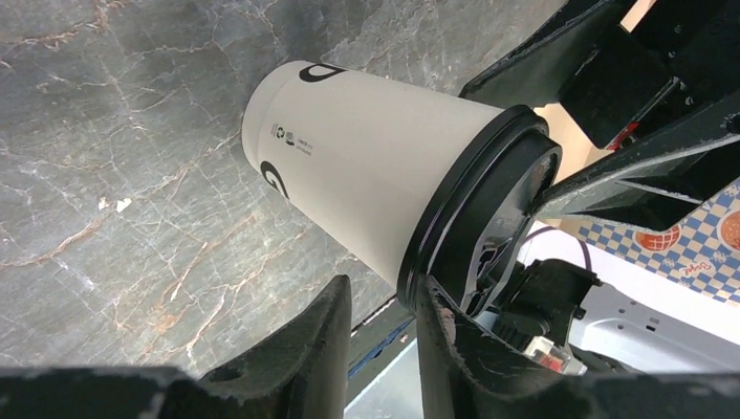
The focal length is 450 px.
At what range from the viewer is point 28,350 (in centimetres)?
17.7

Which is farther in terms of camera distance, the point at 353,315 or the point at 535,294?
the point at 535,294

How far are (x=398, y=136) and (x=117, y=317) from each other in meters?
0.15

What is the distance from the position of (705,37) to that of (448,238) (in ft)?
0.51

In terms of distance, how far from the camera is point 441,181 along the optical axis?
14.3 centimetres

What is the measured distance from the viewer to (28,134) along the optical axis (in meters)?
0.15

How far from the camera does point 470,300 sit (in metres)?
0.16

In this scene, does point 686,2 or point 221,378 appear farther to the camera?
point 686,2

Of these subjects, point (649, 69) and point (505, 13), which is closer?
point (649, 69)

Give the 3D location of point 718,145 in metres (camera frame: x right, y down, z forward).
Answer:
(0.130, -0.024, 0.164)

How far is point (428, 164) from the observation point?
0.488ft

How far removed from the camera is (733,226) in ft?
1.37

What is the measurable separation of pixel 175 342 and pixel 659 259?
48.9 centimetres

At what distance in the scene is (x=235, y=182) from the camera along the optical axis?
8.66 inches

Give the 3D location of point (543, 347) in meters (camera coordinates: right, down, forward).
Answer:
(0.188, 0.149, 0.477)

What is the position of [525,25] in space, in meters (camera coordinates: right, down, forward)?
(0.136, -0.161, 0.395)

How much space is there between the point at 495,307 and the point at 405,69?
32.2cm

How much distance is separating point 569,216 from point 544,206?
0.087 feet

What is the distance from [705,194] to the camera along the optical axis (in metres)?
0.19

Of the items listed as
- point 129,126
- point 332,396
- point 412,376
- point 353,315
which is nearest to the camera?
point 332,396

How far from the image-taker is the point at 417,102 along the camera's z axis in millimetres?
167

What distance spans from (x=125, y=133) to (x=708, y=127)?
217 millimetres

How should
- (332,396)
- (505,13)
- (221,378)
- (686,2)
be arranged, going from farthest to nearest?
(505,13) → (686,2) → (332,396) → (221,378)
